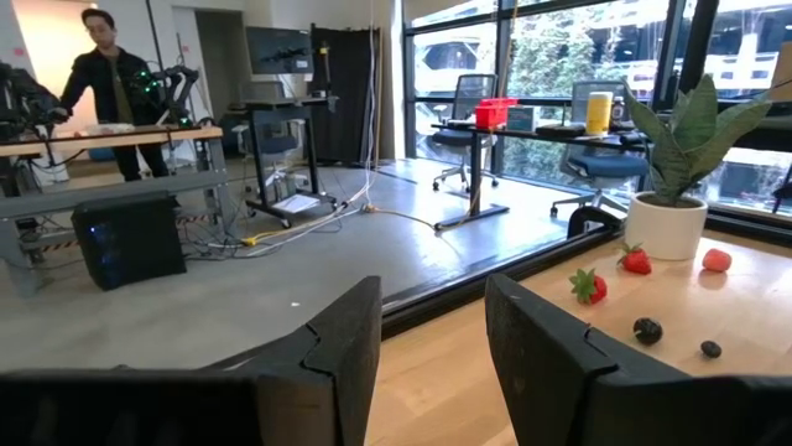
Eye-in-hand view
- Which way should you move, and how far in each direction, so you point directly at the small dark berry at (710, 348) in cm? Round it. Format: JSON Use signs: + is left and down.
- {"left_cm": -28, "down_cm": 17}
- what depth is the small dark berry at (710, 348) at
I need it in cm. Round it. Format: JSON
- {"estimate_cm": 36}
